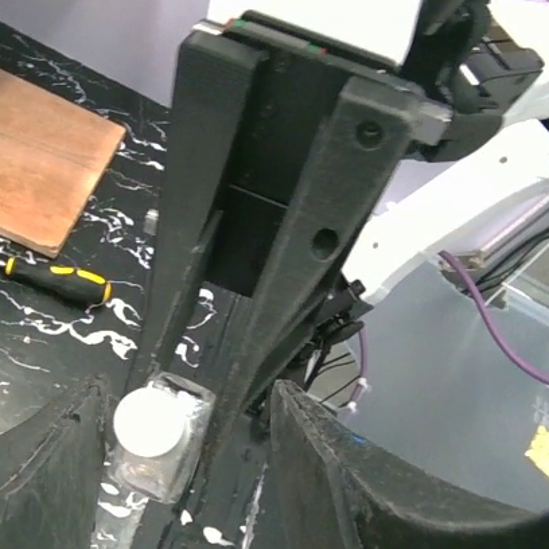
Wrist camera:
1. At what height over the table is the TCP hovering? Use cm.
38.1
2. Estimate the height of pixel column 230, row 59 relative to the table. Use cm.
42.1
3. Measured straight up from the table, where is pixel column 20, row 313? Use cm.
0.0
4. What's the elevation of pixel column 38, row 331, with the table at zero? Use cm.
0.0
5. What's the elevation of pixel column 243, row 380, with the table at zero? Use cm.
36.4
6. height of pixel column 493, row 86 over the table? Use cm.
39.3
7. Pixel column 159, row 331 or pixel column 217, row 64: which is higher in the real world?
pixel column 217, row 64
